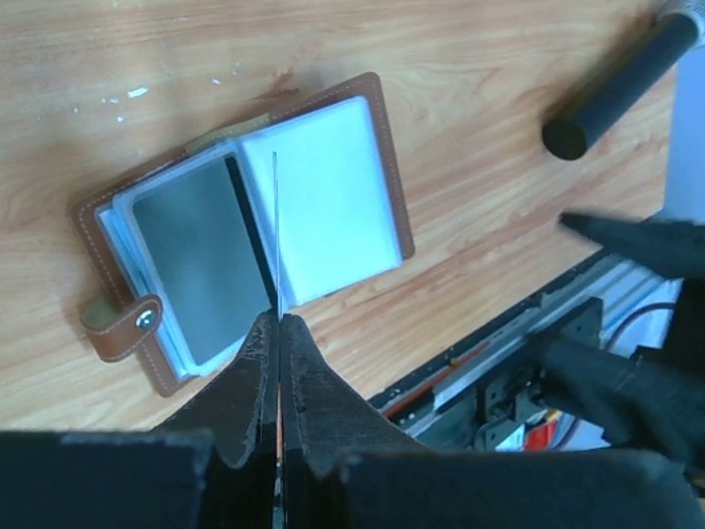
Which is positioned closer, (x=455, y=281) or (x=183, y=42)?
(x=183, y=42)

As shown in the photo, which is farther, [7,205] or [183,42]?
[183,42]

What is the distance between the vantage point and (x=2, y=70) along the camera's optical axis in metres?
0.191

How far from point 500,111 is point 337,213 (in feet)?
0.637

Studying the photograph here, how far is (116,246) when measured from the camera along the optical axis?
0.227 metres

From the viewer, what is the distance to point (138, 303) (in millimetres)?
225

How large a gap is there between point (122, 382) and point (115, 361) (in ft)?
0.086

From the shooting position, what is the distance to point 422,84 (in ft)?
1.151

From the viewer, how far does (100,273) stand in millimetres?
229

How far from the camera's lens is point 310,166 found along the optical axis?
263 millimetres

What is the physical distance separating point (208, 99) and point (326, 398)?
7.75 inches

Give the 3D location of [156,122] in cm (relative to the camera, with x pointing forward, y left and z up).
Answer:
(23.7, 8.3, 6.1)

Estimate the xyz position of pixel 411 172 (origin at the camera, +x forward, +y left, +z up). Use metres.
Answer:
(0.362, -0.035, 0.056)

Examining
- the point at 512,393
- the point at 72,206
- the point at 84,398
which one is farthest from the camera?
the point at 512,393

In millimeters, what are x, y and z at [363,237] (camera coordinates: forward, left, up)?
(285, -5, 13)

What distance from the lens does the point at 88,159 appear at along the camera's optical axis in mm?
220

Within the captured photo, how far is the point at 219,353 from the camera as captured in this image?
272mm

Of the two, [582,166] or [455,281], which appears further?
[582,166]

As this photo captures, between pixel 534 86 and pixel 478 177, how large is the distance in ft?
0.290

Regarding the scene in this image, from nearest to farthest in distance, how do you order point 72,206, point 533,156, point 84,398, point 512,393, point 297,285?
point 72,206 → point 84,398 → point 297,285 → point 533,156 → point 512,393

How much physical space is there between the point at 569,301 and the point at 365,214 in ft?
1.133

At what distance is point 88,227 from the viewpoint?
221mm

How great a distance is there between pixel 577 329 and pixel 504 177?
0.201 metres
